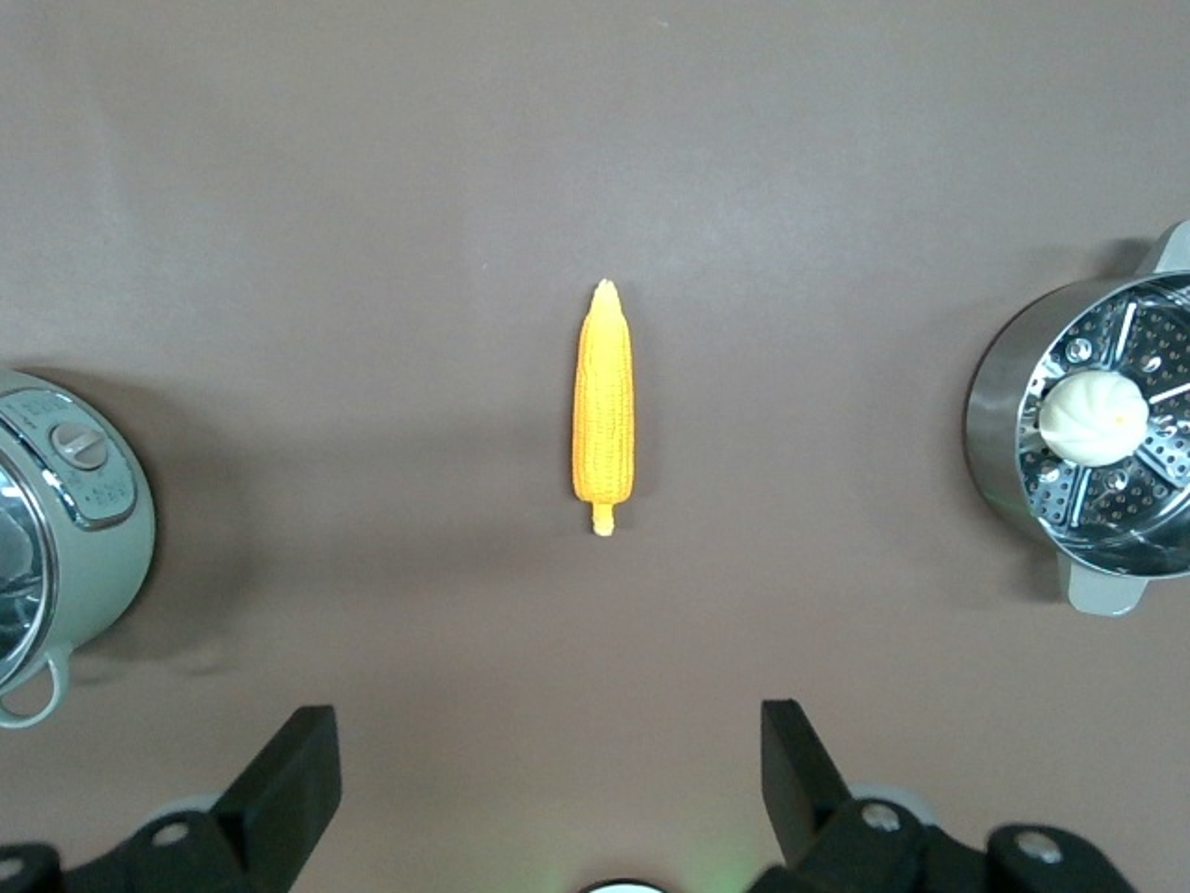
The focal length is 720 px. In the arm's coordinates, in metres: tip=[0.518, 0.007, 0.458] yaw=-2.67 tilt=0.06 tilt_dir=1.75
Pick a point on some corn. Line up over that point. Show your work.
Corn: at (601, 451)
Spot straight below the gripper: (590, 433)
Offset right in the image ≈ 0.009 m
Offset up in the image ≈ -0.013 m
Image right, in the arm's axes = (cos(yaw), sin(yaw)) = (cos(-2.67), sin(-2.67)) = (-0.891, -0.454)
Image up, in the arm's axes = (-sin(yaw), cos(yaw)) = (0.454, -0.891)
Move = offset right · image right + offset up · image up = 0.009 · (-0.891, -0.454) + (-0.013) · (0.454, -0.891) = (-0.014, 0.007) m
New position = tip + move = (0.518, 0.007) + (-0.014, 0.007) = (0.504, 0.014) m
Distance to move = √((-0.014)² + 0.007²) = 0.016 m
Lined up before the move (within 0.02 m)? 0.016 < 0.02, so yes
